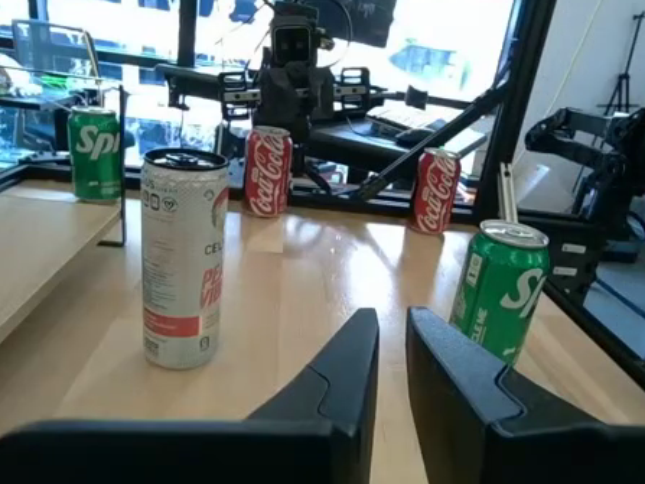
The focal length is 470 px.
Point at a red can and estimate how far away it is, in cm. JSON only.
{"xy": [269, 155], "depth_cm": 63.7}
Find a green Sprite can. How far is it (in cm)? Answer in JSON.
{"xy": [505, 270], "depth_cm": 35.7}
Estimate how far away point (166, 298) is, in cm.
32.1
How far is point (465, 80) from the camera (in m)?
3.358
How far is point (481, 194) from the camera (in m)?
0.793
